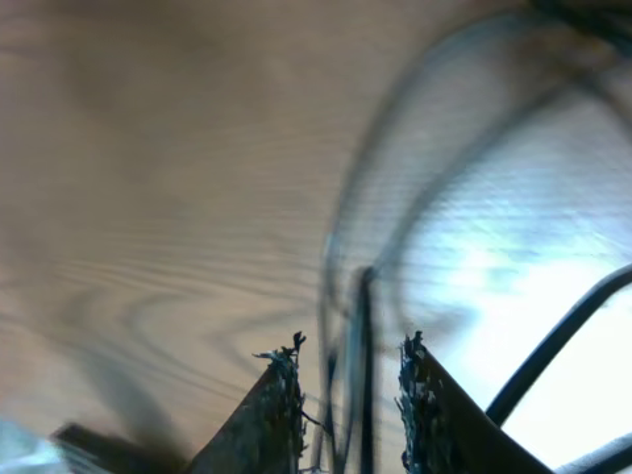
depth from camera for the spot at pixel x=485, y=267 17.9 cm
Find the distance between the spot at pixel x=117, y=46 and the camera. 24.8 cm
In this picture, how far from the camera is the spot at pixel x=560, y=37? 13.6 cm
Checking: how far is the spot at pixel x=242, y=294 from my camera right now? 27.0 cm
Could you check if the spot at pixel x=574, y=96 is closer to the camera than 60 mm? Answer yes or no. No
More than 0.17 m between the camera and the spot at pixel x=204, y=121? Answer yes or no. Yes
